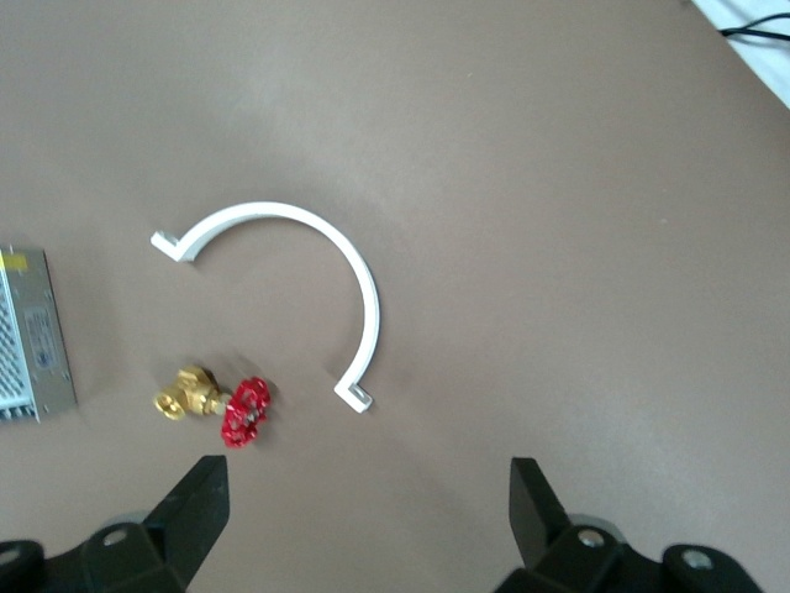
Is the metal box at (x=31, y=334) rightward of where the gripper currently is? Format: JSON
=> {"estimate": false}
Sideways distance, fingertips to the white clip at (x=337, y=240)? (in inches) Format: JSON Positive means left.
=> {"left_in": 1.3}
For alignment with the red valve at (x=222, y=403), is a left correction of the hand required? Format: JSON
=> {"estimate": true}
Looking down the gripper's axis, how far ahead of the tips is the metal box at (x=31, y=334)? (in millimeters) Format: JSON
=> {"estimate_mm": 190}
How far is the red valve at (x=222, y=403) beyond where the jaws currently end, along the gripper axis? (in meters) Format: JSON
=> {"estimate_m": 0.180}
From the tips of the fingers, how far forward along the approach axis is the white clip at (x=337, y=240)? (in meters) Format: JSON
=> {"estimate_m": 0.189}
